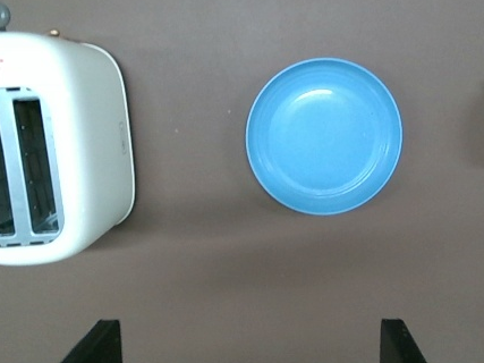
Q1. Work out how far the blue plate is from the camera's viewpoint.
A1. 572 mm.

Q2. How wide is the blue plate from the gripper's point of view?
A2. 199 mm.

